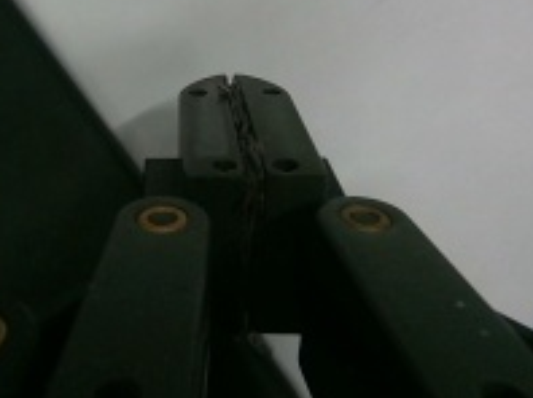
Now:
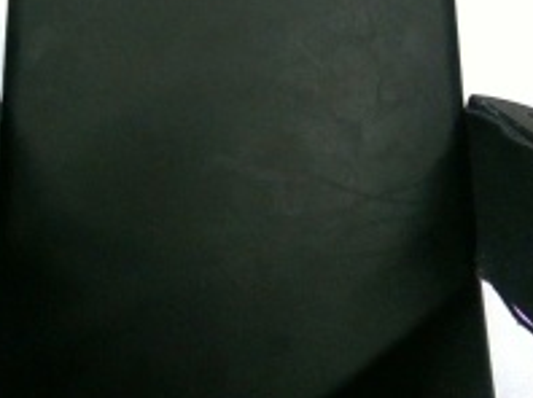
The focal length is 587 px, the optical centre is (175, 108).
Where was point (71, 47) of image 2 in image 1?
moved
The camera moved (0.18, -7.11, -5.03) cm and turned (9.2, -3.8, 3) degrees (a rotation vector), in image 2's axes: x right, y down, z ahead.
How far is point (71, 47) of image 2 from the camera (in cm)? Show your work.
Same point in image 1: it moved, so can't triangulate
Depth by eye ≈ 8.8 cm
